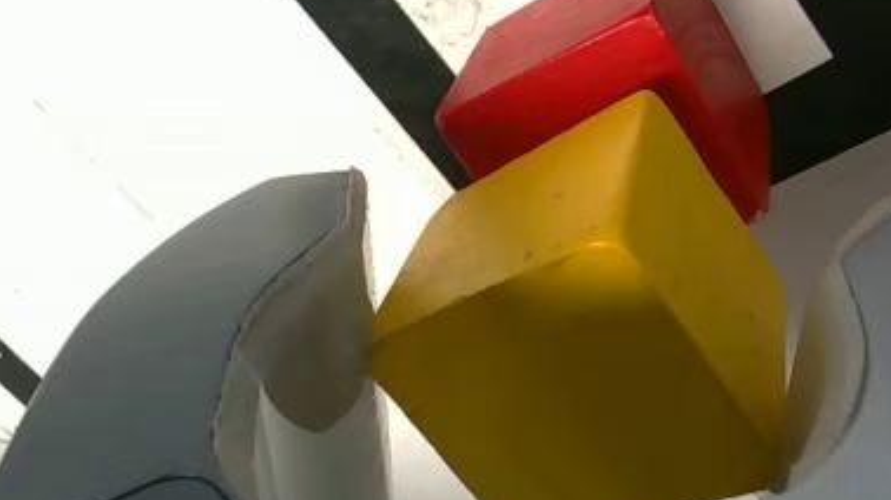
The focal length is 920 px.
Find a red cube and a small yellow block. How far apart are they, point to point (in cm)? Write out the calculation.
Red cube: pixel (637, 24), depth ≈ 13.4 cm
Small yellow block: pixel (578, 336), depth ≈ 10.5 cm
Gap across the image ≈ 4.6 cm
Depth gap = 13.4 − 10.5 = 2.9 cm
Straight-line distance = √(gap across the image² + depth gap²) = √(4.6² + 2.9²) = 5.4 cm
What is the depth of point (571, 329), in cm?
10.5
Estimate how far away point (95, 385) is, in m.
0.086
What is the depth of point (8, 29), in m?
0.225
